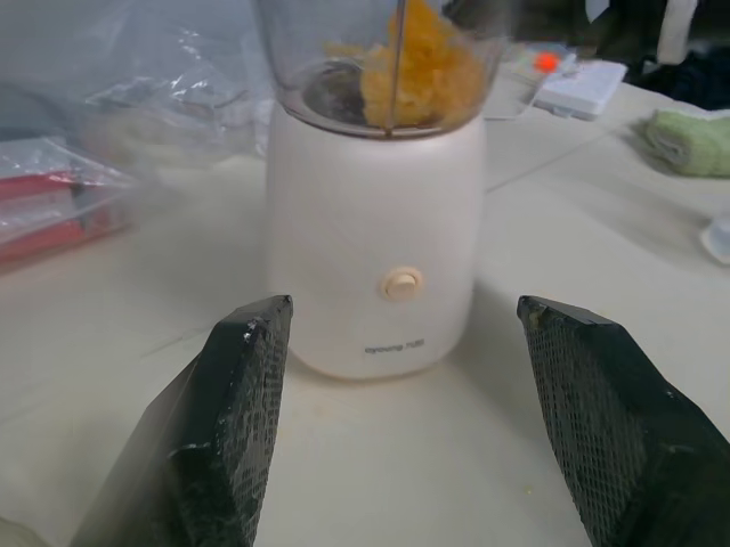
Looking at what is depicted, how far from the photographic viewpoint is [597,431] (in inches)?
2.69

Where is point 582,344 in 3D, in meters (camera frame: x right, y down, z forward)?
(0.035, 0.011, 0.073)

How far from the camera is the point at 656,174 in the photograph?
50.6 centimetres

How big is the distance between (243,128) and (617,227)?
1.268ft

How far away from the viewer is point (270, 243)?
0.250 metres

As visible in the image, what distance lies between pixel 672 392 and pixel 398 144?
15.2 cm

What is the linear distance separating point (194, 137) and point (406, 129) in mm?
336

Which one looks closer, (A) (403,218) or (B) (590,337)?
(B) (590,337)

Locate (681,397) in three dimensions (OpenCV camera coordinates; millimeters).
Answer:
(44, 17, 62)

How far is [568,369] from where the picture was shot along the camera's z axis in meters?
0.078

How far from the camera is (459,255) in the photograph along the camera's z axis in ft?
0.754

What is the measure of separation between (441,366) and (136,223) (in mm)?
286

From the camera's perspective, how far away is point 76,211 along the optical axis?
1.184 feet

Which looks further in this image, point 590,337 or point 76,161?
point 76,161

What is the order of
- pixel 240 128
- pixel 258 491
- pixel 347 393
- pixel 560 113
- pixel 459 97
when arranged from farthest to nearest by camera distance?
pixel 560 113 → pixel 240 128 → pixel 347 393 → pixel 459 97 → pixel 258 491

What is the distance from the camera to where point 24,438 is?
9.85 inches

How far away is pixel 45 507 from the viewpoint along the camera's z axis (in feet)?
0.735

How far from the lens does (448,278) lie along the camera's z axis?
0.767 feet

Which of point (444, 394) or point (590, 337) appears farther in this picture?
point (444, 394)

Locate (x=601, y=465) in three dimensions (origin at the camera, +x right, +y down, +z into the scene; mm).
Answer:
(35, 28, 67)

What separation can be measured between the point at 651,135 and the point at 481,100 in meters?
0.446

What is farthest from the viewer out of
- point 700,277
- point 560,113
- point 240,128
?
point 560,113

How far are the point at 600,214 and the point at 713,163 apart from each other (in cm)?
16.9
